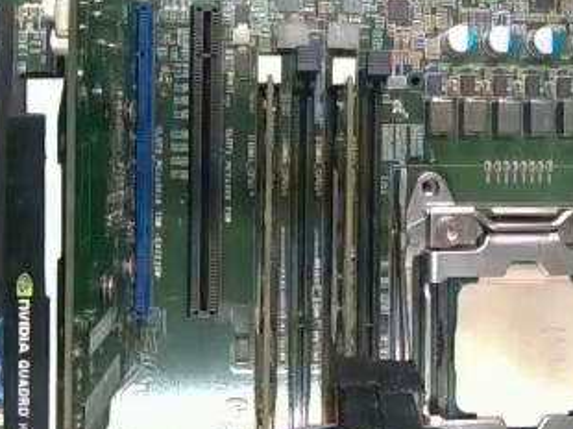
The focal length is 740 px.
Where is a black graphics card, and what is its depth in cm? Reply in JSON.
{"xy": [26, 283], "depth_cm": 14.7}
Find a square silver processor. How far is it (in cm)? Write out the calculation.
Position in the image: (525, 343)
Edge pixels: (526, 265), (526, 424)
Size in pixels = 424 - 265 = 159 px
True size ≈ 4.8 cm
Depth = focal length × true size / size in pixels = 740 × 4.8 / 159 = 22.3 cm
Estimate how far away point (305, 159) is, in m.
0.219
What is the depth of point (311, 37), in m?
0.221
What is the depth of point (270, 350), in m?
0.218
